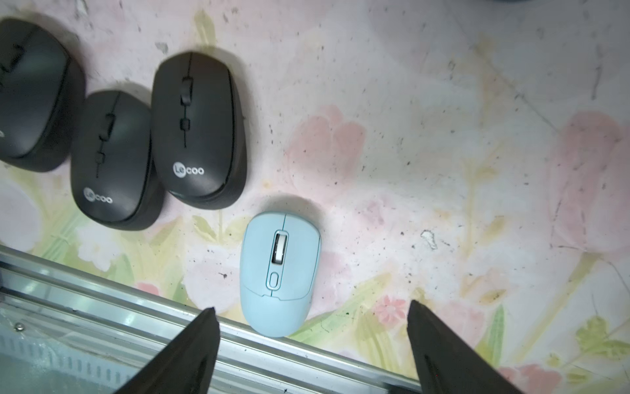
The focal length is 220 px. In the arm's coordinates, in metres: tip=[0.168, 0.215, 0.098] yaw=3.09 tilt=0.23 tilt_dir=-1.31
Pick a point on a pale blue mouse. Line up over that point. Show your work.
Pale blue mouse: pixel (279, 273)
Going straight down, the gripper lands at: (319, 245)
Offset right in the image ≈ -0.028 m
Offset up in the image ≈ -0.014 m
Image right, in the arm's axes = (cos(yaw), sin(yaw)) = (cos(3.09), sin(3.09)) = (-0.999, 0.052)
Image up, in the arm's axes = (-sin(yaw), cos(yaw)) = (-0.052, -0.999)
Move = offset right × image right + offset up × image up = -0.028 × (-0.999, 0.052) + (-0.014) × (-0.052, -0.999) = (0.029, 0.013) m
New position = tip + move = (0.168, 0.215) + (0.029, 0.013) = (0.197, 0.228) m
Distance to move = √(0.029² + 0.013²) = 0.032 m
Lined up before the move (within 0.02 m)? 0.032 ≥ 0.02, so no
